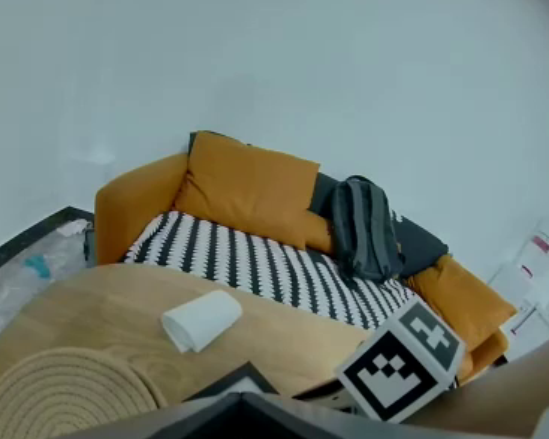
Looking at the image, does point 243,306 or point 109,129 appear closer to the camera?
point 243,306

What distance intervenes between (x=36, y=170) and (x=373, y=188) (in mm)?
1578

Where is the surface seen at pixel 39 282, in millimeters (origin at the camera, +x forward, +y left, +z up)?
(628, 990, -203)

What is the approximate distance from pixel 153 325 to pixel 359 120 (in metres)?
1.143

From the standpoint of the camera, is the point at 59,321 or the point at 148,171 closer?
the point at 59,321

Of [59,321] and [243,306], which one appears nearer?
[59,321]

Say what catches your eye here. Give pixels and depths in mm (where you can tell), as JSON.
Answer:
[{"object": "plain white wall", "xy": [207, 32]}, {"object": "dark backpack", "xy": [362, 228], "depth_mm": 959}, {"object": "orange sofa", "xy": [250, 188], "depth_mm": 867}]

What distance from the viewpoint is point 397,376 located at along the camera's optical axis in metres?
0.128

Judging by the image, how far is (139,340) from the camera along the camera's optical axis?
0.801 ft

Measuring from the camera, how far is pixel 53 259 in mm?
765

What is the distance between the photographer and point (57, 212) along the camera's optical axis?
924 millimetres

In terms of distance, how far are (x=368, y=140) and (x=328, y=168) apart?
9.30 inches

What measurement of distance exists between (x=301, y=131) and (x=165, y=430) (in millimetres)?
1121

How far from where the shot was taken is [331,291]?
72.4 centimetres

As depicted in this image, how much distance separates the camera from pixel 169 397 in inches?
7.63

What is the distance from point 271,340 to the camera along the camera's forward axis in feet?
1.138

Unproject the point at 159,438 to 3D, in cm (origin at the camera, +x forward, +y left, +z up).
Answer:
(4.3, 3.5, -6.8)

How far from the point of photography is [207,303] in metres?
0.322
